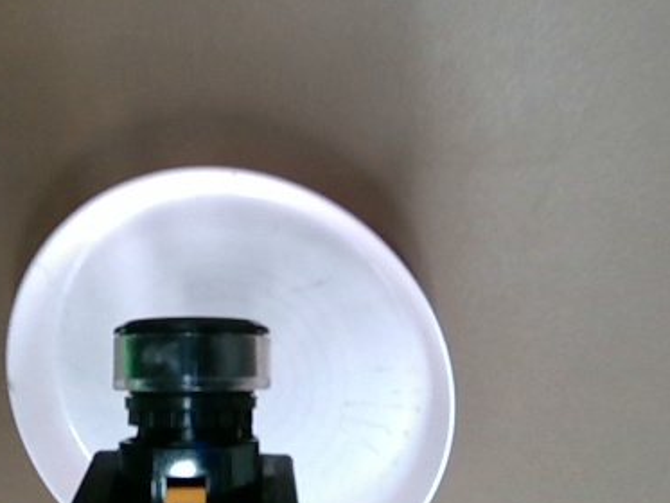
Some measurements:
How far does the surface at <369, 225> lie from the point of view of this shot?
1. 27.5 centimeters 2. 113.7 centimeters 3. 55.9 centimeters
1. 27.5 centimeters
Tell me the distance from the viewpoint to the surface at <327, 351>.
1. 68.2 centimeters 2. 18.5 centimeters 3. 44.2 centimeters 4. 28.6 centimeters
4. 28.6 centimeters
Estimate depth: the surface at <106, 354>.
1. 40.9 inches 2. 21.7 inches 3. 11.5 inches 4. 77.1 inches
3. 11.5 inches
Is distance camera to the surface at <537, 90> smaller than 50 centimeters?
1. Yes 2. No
1. Yes
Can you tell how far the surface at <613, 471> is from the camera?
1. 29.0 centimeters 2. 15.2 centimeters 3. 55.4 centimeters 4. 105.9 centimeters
1. 29.0 centimeters
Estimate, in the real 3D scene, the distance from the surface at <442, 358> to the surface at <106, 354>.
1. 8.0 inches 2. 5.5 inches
2. 5.5 inches
